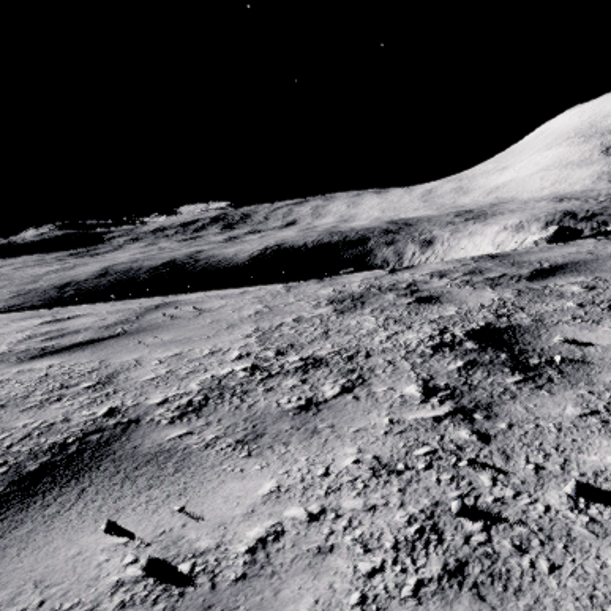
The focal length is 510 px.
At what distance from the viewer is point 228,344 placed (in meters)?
3.37

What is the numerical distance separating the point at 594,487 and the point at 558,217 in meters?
84.5

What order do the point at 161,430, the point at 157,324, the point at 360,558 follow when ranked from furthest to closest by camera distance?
1. the point at 157,324
2. the point at 161,430
3. the point at 360,558

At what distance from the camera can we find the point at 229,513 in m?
1.34

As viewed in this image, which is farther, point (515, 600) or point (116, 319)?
point (116, 319)

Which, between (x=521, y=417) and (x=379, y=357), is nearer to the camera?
(x=521, y=417)

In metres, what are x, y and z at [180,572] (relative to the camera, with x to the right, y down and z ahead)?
(-0.29, 0.62, 1.12)

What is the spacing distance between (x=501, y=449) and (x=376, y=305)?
263cm

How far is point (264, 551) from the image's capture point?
1161mm

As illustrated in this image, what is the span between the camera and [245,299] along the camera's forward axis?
5465 millimetres

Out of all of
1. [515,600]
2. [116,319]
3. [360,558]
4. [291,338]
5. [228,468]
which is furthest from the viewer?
[116,319]

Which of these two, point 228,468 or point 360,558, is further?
point 228,468

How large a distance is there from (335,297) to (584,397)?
3.06 metres

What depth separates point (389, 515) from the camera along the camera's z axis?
1.26 metres

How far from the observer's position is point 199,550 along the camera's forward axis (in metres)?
1.19

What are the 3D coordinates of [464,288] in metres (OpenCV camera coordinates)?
(1.35, -0.13, 4.42)

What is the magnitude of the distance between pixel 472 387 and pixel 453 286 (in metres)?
2.63

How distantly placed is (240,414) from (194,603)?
3.51 feet

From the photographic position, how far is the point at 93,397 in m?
2.55

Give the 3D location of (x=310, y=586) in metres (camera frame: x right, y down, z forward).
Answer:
(0.01, 0.60, 1.03)

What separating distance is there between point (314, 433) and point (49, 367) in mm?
2390

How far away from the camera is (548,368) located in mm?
2193

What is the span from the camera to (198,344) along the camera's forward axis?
3488 mm
